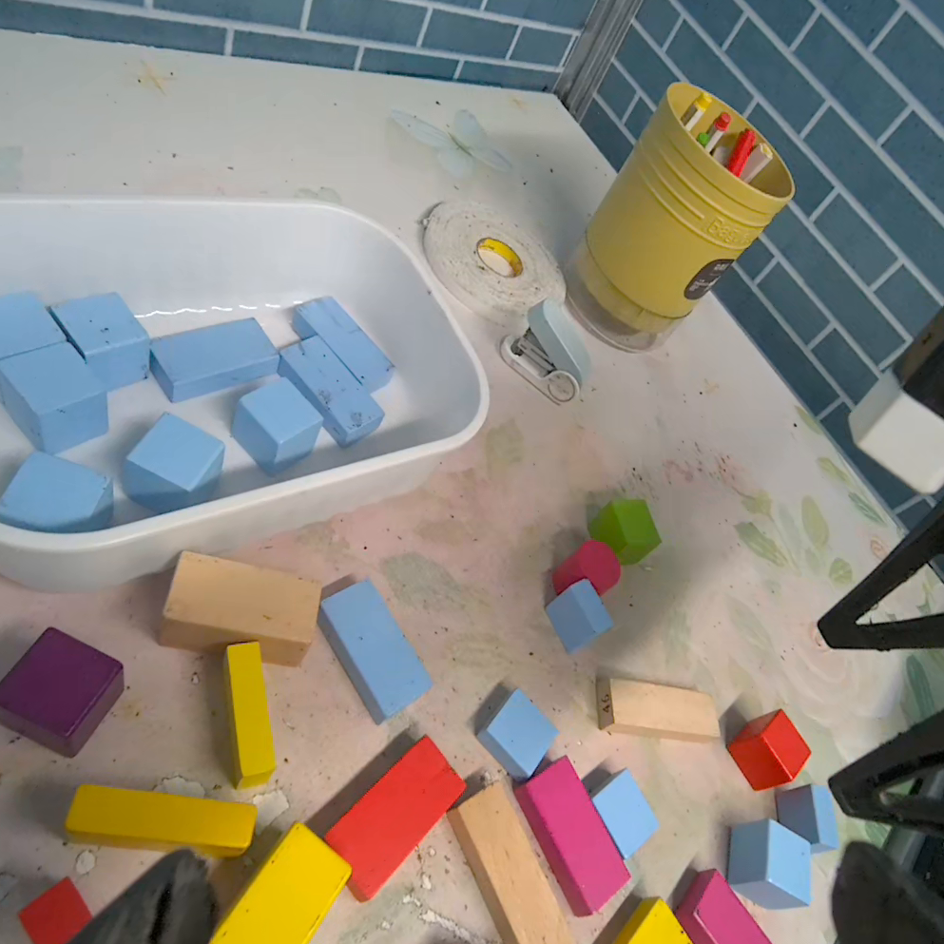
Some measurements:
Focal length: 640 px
Sweeping upward from the bottom border of the picture, would the purple cube near <54, 698> be reached after the blue cube near <54, 396>?

No.

With col = int(2 * x / width), which index would the purple cube near <54, 698> get, column 0 or column 1?

Column 0.

Which of the gripper's sides, left or right, faces away from the purple cube near <54, 698> from the wrist camera's view?

Right.

Which way must the camera pan, right or left, for the blue cube near <54, 396> to leave the frame without ever passing the middle?

Right.

Which of the blue cube near <54, 396> or the purple cube near <54, 698> leaves more empty space between itself and the bottom of the image?

The blue cube.

